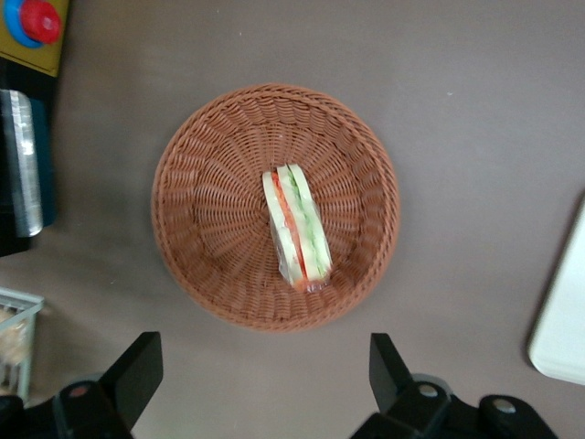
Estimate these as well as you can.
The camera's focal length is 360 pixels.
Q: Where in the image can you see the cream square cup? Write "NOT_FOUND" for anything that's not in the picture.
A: NOT_FOUND
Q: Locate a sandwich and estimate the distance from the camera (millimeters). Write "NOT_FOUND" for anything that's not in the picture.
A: [296, 228], 378 millimetres
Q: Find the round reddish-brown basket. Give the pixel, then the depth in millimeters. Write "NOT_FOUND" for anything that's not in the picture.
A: [210, 192], 459 millimetres
